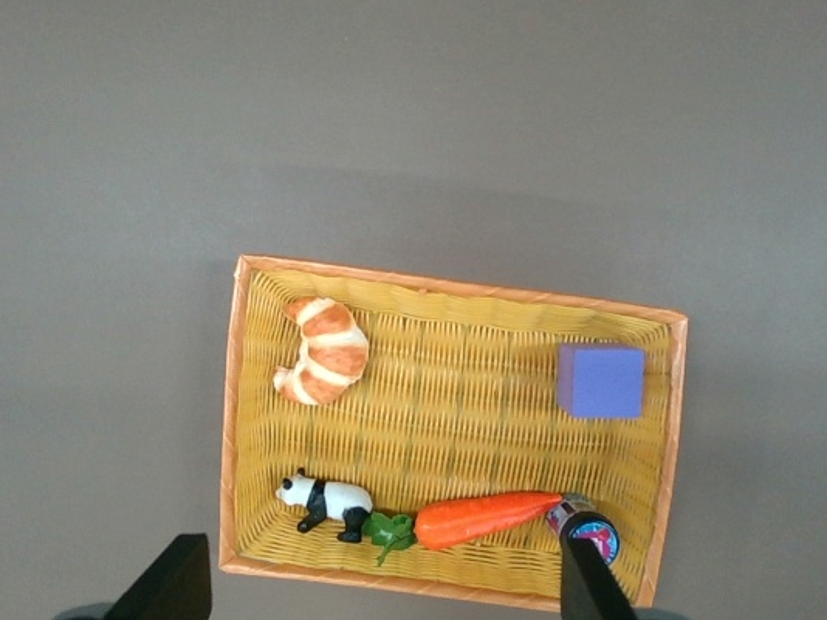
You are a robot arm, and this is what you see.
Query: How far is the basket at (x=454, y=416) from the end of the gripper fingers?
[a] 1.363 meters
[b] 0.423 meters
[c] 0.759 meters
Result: [b]
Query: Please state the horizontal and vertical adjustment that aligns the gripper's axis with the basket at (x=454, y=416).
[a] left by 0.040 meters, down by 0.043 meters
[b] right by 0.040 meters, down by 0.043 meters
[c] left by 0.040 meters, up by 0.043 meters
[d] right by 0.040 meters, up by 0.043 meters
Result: [b]
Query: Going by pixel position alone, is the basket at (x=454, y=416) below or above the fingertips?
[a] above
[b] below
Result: [a]
